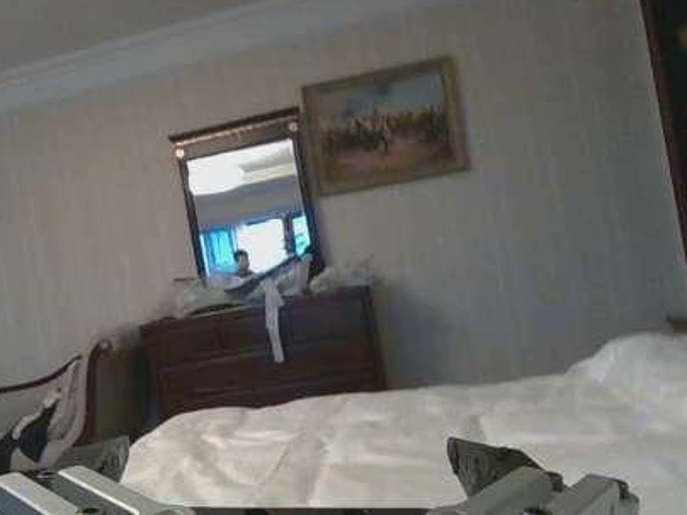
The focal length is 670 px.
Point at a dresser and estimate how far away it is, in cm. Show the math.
Location: (210, 359)
Edge pixels: (150, 372), (376, 337)
Span in pixels = √((376 - 150)² + (372 - 337)²) = 229 px
Actual span ≈ 114.8 cm
Depth = focal length × actual span / span in pixels = 670 × 114.8 / 229 = 335.9 cm
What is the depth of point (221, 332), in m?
3.325
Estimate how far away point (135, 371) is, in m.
3.483
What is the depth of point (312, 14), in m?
3.659
